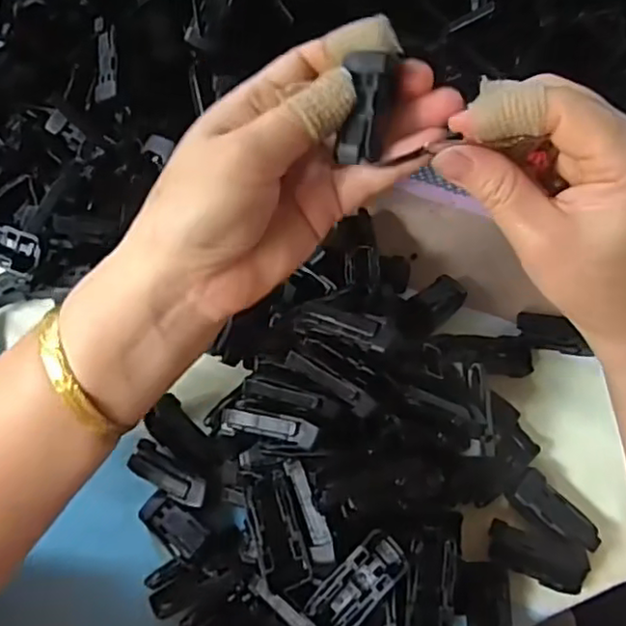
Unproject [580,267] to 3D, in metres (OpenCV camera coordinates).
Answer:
(0.097, -0.016, 0.219)

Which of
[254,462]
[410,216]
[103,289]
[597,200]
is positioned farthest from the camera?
[410,216]

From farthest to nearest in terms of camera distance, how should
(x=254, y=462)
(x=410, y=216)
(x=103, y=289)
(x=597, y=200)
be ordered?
(x=410, y=216), (x=254, y=462), (x=103, y=289), (x=597, y=200)

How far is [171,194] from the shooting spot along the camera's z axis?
8.94 inches

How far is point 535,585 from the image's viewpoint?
0.318 metres

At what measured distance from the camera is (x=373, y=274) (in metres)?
0.354

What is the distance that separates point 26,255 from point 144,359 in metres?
0.123

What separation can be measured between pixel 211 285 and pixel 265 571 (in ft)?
0.424

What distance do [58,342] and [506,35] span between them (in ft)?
1.097

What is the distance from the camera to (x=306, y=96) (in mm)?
226

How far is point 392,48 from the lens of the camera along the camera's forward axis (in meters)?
0.238

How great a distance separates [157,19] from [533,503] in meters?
0.325

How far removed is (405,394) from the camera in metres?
0.281

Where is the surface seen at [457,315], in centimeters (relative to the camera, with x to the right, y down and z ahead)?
(8.7, 0.1, 37.4)

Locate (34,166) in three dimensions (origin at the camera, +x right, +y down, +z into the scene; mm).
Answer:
(-155, -83, 362)

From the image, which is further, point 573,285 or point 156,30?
point 156,30

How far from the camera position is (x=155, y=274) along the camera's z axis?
0.228 metres

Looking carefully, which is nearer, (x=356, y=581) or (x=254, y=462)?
(x=356, y=581)

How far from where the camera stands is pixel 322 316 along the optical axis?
11.07 inches

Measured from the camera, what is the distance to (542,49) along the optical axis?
39.2 cm

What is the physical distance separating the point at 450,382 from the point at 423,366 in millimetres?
16

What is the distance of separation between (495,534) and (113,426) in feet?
0.632
